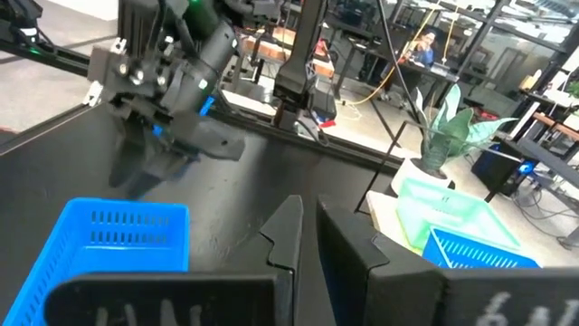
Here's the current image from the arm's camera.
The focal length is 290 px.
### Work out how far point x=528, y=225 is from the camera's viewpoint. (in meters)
Maybe 2.574 meters.

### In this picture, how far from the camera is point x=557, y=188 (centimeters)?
The depth is 289.4 centimeters.

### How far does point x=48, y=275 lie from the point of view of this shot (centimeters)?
24.4 centimeters or so.

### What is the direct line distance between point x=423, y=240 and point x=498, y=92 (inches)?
approx 169.7 inches

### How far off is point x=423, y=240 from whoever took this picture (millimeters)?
Maybe 401 millimeters.

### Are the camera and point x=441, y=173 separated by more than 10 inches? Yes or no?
Yes.

